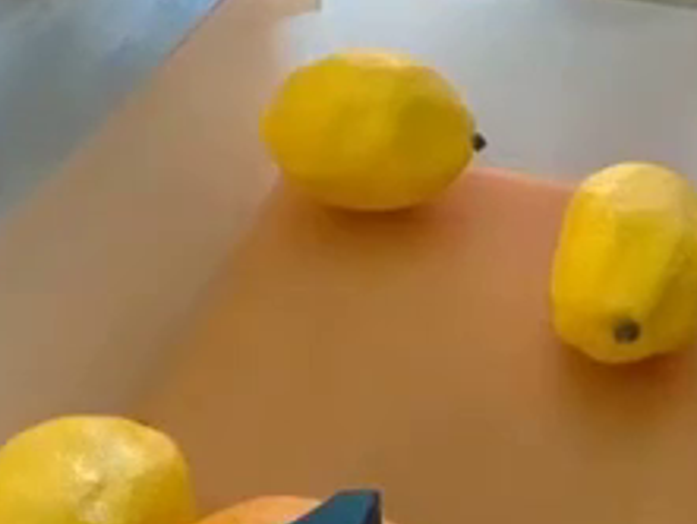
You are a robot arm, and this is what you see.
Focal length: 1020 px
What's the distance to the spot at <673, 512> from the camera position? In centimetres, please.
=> 25.0 cm
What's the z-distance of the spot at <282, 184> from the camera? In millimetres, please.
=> 365 mm
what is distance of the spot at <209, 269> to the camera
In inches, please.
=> 13.1 in
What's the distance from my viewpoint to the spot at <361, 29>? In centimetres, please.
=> 36.8 cm
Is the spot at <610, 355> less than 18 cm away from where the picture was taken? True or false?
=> false
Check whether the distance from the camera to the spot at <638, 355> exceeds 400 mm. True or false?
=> false
